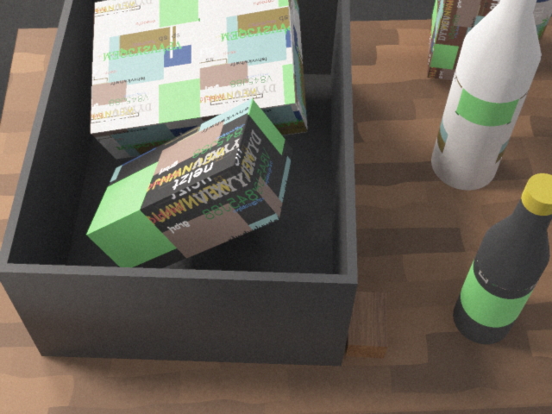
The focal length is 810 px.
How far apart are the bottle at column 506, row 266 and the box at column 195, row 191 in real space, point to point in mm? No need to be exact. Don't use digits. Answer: two hundred seventy-eight millimetres
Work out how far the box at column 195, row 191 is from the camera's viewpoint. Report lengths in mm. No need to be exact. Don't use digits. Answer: six hundred ninety-two millimetres
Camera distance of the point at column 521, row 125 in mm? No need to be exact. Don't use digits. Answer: nine hundred eighty-nine millimetres
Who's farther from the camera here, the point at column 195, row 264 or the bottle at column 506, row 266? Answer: the point at column 195, row 264
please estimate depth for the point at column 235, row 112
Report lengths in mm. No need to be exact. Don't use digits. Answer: seven hundred forty millimetres
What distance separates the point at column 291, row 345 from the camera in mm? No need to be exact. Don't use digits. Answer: seven hundred seventy-four millimetres
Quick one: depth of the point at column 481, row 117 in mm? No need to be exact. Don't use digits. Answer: eight hundred thirty-one millimetres
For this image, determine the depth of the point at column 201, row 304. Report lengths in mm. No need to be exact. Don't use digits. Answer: seven hundred ten millimetres
